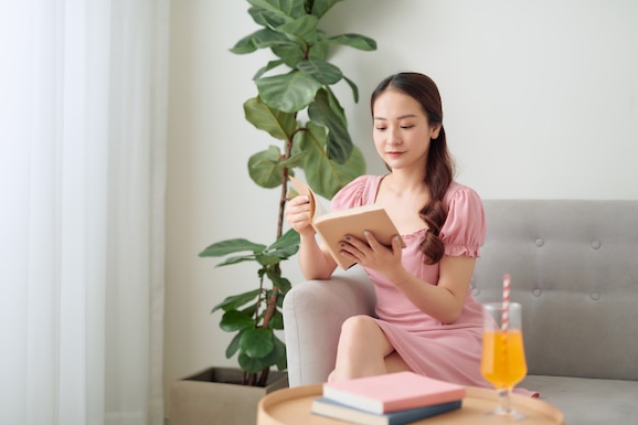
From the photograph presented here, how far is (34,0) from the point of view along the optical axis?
245 cm

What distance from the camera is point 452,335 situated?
212 cm

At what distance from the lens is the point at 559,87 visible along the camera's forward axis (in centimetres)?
278

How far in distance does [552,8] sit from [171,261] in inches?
69.3

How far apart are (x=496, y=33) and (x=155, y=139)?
1.34 m

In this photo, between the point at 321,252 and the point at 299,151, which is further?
the point at 299,151

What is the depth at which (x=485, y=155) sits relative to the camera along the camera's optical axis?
288 centimetres

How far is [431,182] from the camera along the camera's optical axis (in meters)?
2.27

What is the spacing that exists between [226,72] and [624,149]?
153 centimetres

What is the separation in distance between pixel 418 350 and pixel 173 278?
63.2 inches

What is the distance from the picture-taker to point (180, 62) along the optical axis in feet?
10.9

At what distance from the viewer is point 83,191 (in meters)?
2.67

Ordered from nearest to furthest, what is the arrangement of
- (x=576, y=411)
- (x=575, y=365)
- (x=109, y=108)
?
(x=576, y=411) < (x=575, y=365) < (x=109, y=108)

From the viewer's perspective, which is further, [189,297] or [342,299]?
[189,297]

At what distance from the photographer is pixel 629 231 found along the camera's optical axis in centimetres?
243

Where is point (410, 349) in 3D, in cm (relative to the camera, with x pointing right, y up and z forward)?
(22, -33, 197)

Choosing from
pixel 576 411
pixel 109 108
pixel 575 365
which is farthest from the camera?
pixel 109 108

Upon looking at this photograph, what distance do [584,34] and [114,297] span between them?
73.9 inches

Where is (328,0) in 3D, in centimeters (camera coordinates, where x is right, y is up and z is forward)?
(3, 74, 285)

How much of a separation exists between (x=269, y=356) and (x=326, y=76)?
3.20 feet

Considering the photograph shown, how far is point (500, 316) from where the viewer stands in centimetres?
138

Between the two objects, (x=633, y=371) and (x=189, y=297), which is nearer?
(x=633, y=371)

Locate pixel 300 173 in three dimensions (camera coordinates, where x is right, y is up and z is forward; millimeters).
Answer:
(-71, 150, 3191)
